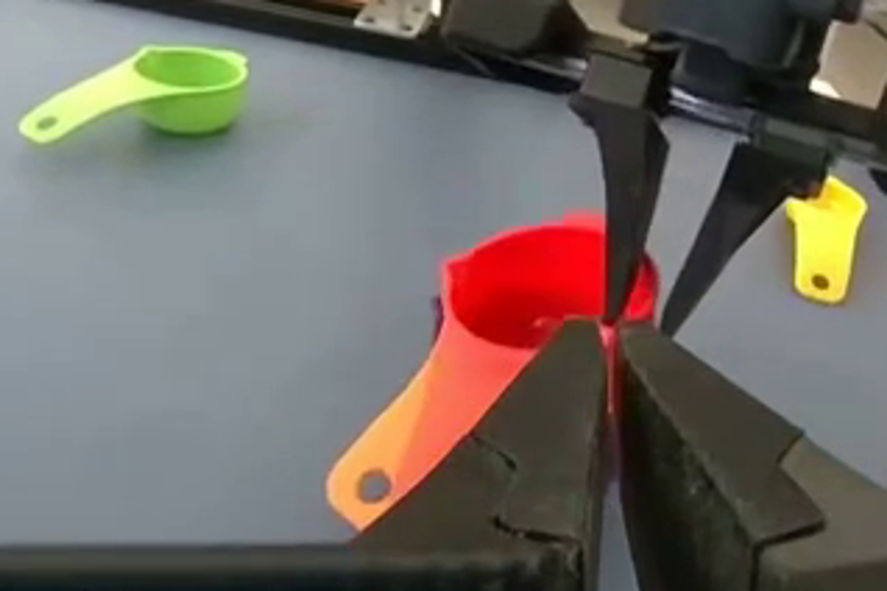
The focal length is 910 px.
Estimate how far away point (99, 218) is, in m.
0.43
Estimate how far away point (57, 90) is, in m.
0.54
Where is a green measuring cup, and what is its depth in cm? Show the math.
Position in the image: (152, 93)
Edges: (52, 97), (244, 87)
Apparent size = sqrt((244 - 52)^2 + (97 - 87)^2) = 192 px
Real size ≈ 10.1 cm
Distance from the camera = focal length * real size / apparent size = 910 * 10.1 / 192 = 47.9 cm
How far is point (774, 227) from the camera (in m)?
0.58
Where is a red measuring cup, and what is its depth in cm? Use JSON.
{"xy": [534, 288], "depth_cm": 34.5}
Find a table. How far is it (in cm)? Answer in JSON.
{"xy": [157, 305], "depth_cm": 39.0}
